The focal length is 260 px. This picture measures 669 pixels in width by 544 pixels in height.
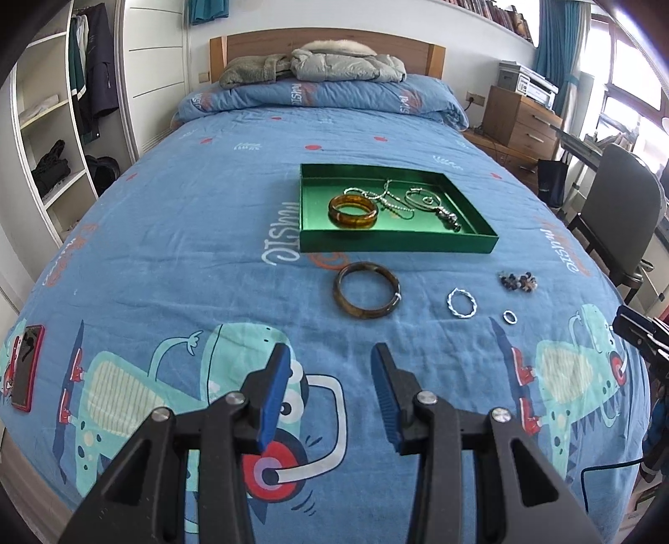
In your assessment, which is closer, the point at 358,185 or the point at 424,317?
the point at 424,317

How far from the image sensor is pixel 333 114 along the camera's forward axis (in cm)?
91.4

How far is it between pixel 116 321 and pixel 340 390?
28.9cm

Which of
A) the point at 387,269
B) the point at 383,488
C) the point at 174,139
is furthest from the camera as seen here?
the point at 174,139

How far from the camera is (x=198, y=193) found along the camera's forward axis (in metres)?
0.432

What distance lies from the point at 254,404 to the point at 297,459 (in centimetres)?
14.9

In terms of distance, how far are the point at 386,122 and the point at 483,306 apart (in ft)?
3.106

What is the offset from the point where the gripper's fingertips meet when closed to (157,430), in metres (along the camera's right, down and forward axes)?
(-0.054, 0.012, -0.074)

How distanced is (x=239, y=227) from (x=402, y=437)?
1.159 feet

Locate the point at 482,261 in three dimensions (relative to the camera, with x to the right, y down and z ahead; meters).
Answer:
(0.227, -0.031, 0.337)

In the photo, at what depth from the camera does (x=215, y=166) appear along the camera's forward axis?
0.518 m

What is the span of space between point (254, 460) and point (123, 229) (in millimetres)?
458

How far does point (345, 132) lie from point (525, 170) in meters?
1.561

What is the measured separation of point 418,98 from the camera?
3.359ft

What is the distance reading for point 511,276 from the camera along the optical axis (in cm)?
31.3

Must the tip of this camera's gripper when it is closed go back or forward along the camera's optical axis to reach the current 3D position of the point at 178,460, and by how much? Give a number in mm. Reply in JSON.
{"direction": "back", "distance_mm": 73}

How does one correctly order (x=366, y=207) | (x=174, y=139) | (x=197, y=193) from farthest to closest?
(x=174, y=139) > (x=197, y=193) > (x=366, y=207)

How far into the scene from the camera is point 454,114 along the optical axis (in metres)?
1.078

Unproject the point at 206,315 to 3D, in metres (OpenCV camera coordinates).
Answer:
(-0.137, 0.037, 0.257)

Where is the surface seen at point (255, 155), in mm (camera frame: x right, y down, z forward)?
(-186, -312, 558)

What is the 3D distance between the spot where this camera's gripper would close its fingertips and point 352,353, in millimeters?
119

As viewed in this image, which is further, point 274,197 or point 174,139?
point 174,139

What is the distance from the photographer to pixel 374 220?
37.4cm

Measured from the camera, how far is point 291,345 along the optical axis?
0.245m

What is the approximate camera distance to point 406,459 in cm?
17.7

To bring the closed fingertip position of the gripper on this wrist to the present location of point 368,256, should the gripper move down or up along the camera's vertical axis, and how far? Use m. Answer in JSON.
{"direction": "up", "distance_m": 0.067}

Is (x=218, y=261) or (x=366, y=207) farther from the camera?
(x=366, y=207)
